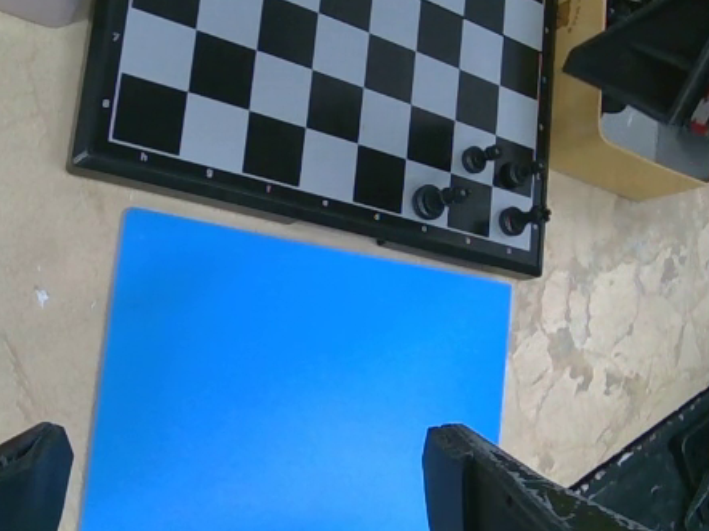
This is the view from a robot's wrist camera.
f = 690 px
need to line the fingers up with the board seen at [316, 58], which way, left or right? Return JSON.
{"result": "right"}

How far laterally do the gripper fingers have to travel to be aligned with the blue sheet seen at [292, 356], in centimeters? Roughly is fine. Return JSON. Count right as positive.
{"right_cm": 1}

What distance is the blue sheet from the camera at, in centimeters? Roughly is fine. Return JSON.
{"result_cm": 35}

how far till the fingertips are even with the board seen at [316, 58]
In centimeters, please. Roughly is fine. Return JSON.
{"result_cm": 26}

